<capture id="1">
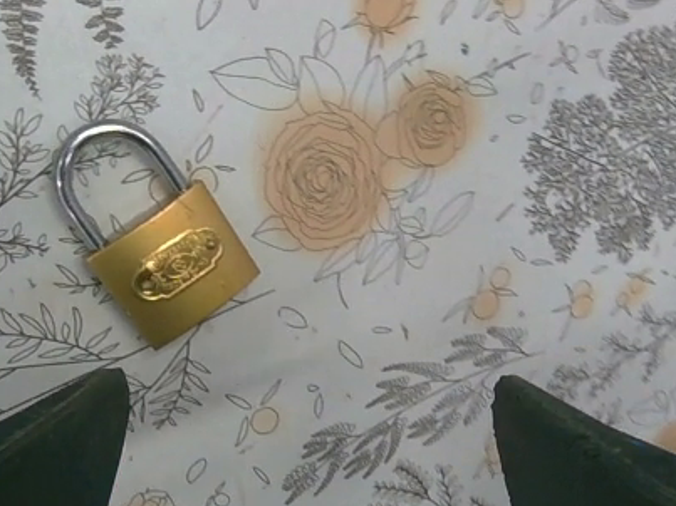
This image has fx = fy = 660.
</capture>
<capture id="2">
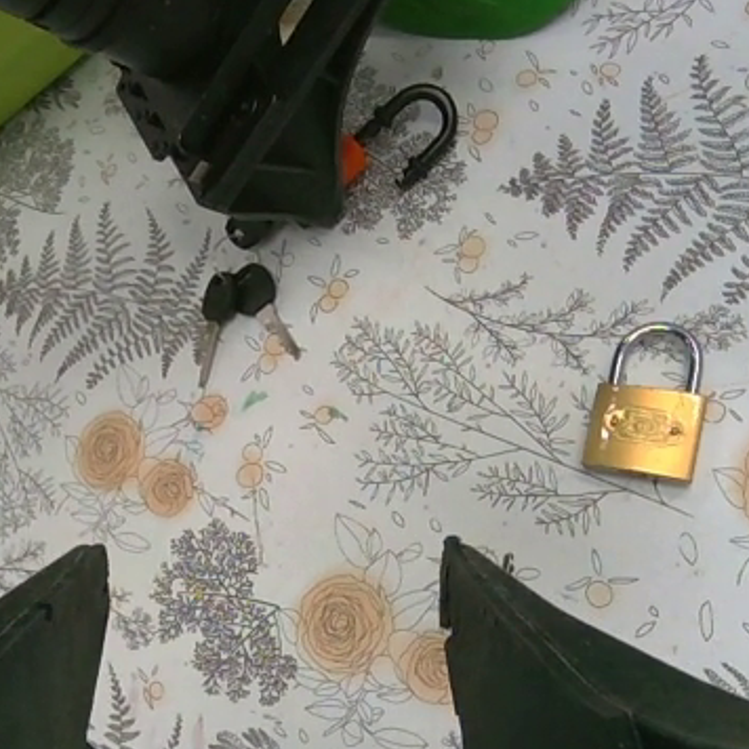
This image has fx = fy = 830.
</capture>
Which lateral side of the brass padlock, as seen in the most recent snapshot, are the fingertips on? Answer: left
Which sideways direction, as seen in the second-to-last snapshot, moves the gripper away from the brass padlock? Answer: right
